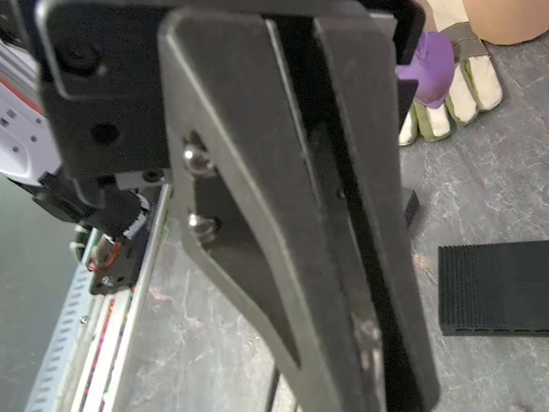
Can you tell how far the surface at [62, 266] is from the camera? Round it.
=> about 25 inches
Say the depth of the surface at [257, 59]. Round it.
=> about 3 inches
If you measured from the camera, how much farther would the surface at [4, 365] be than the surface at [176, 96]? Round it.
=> about 20 inches
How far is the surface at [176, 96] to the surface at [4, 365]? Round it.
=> about 25 inches
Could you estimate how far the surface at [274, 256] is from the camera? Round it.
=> about 3 inches
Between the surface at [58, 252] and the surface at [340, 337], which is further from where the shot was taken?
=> the surface at [58, 252]
